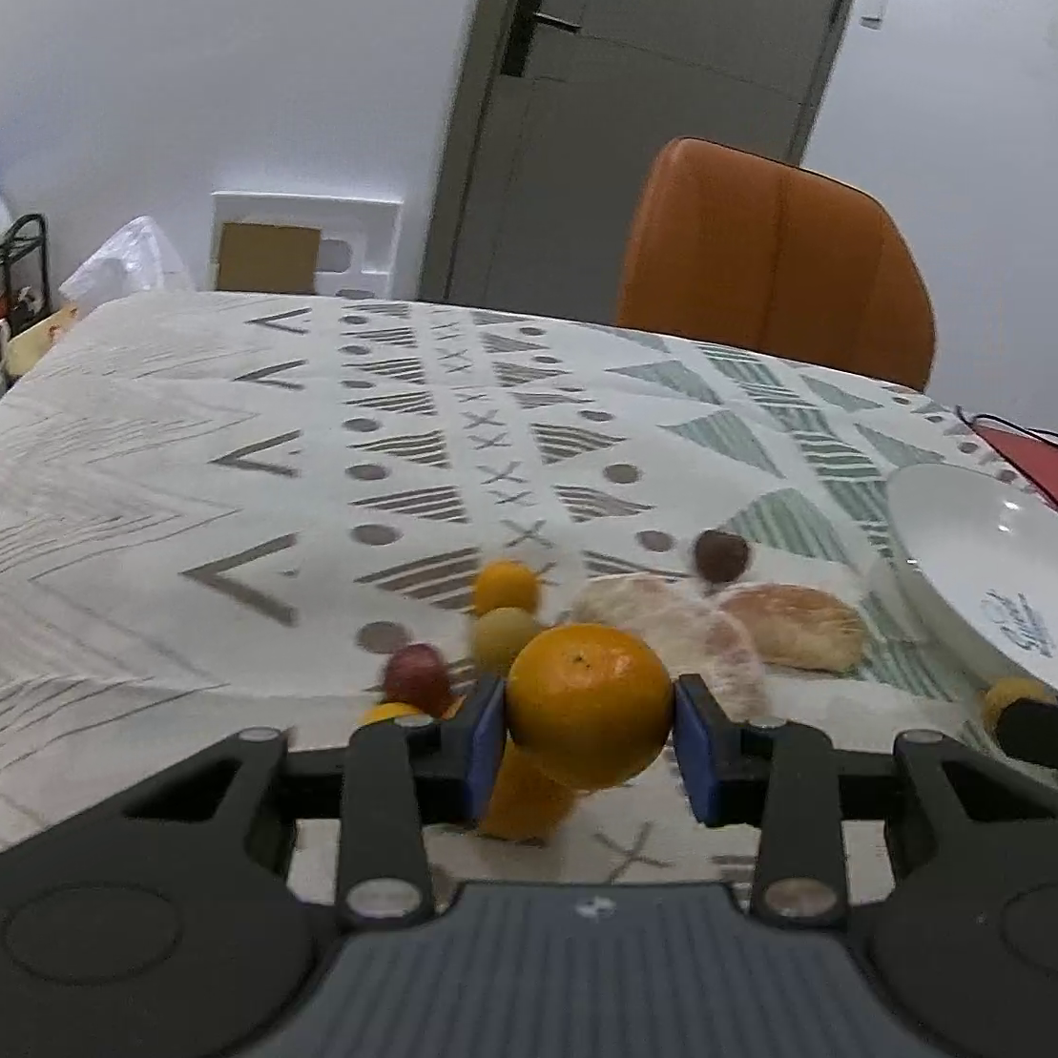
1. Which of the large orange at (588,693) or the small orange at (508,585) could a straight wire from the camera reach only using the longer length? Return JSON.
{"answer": "the small orange"}
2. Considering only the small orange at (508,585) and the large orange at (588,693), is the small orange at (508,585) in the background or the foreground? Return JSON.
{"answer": "the background"}
